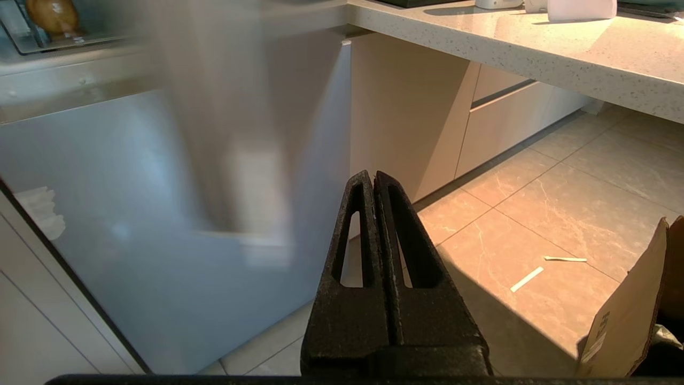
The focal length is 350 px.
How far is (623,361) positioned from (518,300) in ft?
1.356

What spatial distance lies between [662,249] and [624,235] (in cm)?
61.7

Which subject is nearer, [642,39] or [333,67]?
[642,39]

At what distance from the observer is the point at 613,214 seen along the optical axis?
1.447 meters

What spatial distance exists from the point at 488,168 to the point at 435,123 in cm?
66.5

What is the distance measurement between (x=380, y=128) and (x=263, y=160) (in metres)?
0.424

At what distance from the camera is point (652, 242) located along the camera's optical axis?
914mm

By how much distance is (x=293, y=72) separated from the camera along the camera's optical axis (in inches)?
26.28

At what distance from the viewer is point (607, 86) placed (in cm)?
42.5

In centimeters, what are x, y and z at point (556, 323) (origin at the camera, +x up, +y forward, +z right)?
(-41.1, 108.1, 67.1)

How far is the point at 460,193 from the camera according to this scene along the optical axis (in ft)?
5.152

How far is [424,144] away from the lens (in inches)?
47.84

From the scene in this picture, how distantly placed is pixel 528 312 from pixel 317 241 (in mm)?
724

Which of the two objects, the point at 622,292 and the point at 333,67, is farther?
the point at 622,292

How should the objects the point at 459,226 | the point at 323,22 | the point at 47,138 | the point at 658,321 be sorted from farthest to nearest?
the point at 459,226
the point at 658,321
the point at 323,22
the point at 47,138

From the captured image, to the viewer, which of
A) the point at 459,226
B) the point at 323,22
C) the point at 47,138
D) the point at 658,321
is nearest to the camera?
the point at 47,138

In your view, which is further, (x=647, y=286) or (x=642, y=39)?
(x=647, y=286)

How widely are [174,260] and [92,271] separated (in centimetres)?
13.9

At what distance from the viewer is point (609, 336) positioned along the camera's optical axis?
89.0cm

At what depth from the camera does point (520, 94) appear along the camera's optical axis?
1473 millimetres

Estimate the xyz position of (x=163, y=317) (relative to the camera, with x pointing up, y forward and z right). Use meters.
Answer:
(-0.280, 0.775, -0.398)

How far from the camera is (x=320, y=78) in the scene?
2.340 ft

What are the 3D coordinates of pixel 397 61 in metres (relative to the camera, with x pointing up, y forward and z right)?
(0.349, 0.931, 0.149)
